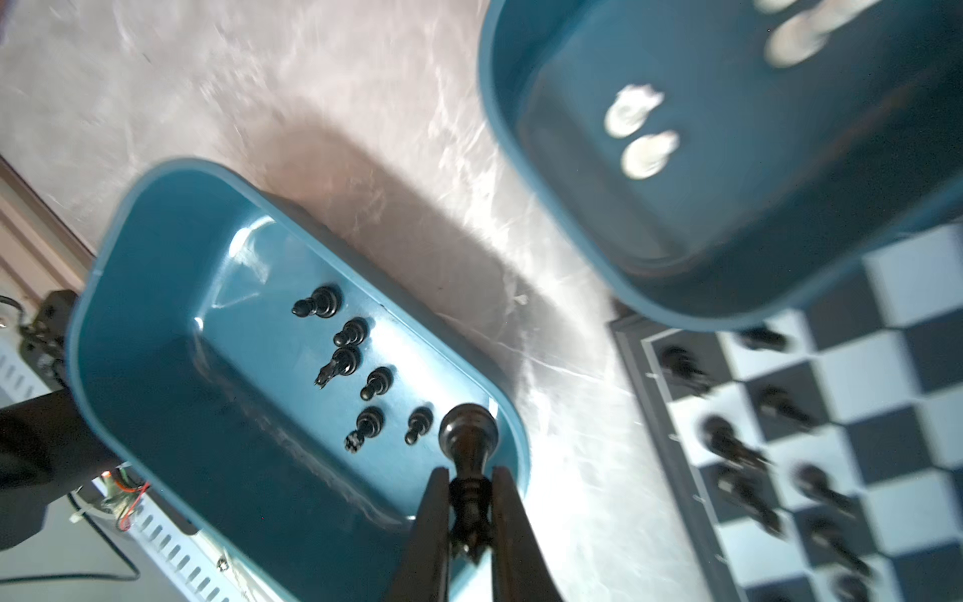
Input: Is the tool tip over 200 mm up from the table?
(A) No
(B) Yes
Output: A
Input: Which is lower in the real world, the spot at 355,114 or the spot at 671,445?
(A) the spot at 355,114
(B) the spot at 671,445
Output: A
